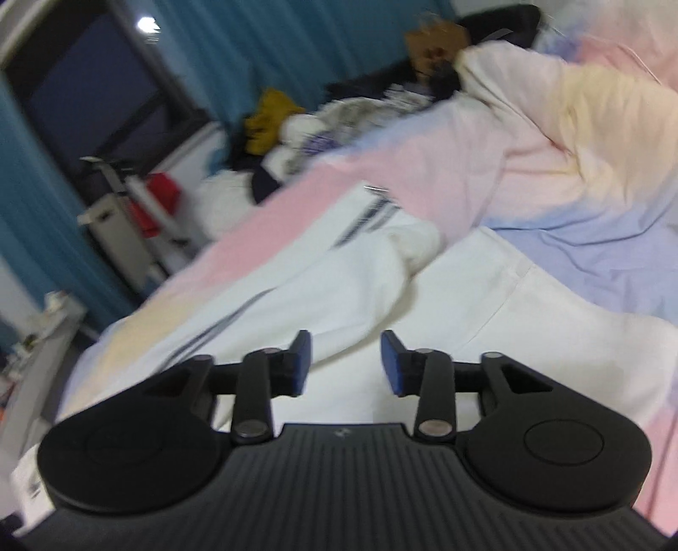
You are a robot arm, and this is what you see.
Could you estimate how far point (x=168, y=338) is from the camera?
Its depth is about 42.5 cm.
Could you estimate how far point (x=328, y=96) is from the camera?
Its depth is about 117.1 cm.
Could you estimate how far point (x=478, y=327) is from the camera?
Its depth is about 22.5 cm.
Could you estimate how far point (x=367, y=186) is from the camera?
Its depth is about 42.9 cm.
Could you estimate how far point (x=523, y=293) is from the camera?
Its depth is about 22.2 cm.
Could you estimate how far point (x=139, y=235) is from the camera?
Its depth is about 111.2 cm.
